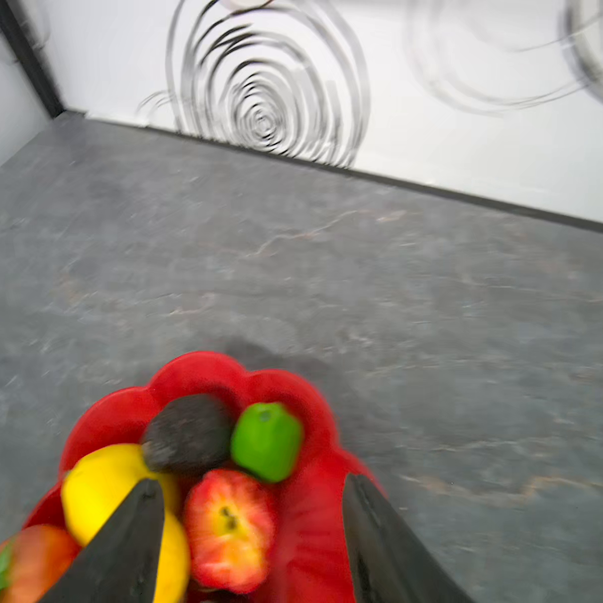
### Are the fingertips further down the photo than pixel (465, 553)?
No.

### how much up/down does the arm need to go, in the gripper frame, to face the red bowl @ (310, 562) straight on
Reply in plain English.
Go 18.6 centimetres down.

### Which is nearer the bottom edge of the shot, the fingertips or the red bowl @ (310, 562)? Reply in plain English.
The red bowl @ (310, 562) is nearer the bottom of the shot than the fingertips.

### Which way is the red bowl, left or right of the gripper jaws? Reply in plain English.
My answer: right.

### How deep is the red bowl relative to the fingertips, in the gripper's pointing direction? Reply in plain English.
7.8 centimetres along the approach axis.

